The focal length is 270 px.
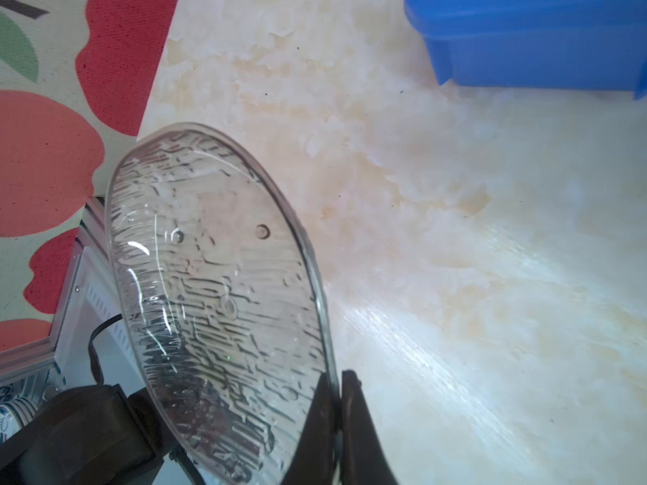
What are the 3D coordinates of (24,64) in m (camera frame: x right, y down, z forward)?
(-0.318, -0.177, 0.299)

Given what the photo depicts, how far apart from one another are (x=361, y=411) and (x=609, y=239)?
6.96 inches

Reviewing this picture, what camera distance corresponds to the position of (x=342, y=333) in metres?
0.234

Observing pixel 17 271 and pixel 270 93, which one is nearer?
pixel 270 93

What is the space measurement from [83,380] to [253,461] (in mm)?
486

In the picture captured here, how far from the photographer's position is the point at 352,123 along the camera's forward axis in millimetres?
215

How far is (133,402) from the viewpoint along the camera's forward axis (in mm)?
262

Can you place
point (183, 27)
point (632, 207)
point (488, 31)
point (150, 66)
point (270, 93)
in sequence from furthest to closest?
point (150, 66) > point (183, 27) > point (270, 93) > point (632, 207) > point (488, 31)

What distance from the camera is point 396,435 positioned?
0.218 m

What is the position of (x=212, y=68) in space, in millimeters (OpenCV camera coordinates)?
(-115, -171, 284)

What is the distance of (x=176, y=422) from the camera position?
0.158 meters

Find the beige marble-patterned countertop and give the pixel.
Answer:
(490,252)

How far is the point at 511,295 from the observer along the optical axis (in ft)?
0.568

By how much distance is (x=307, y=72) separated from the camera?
231 millimetres

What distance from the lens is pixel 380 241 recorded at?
0.212 m

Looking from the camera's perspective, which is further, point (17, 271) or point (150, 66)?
point (17, 271)

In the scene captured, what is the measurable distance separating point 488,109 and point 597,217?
0.087m

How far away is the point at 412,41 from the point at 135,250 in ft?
0.724
